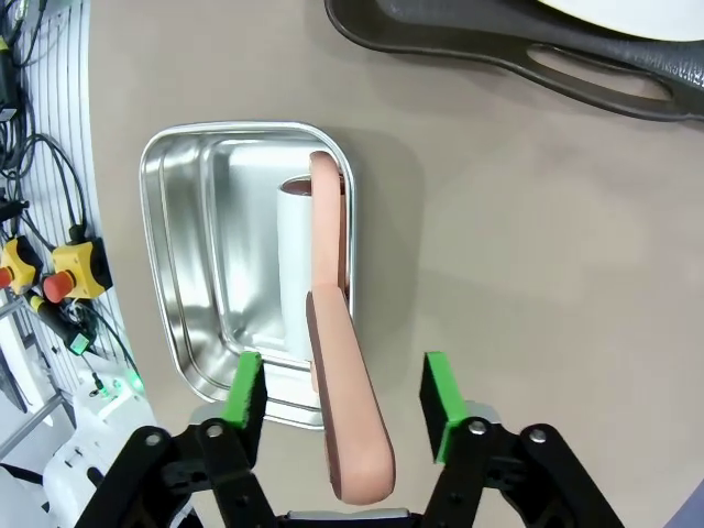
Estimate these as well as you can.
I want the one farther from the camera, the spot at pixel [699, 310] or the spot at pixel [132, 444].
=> The spot at pixel [699, 310].
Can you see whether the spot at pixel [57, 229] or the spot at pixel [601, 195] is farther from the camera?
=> The spot at pixel [57, 229].
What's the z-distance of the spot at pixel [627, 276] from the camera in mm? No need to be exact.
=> 206mm.
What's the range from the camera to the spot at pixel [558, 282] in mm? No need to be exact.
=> 221mm.
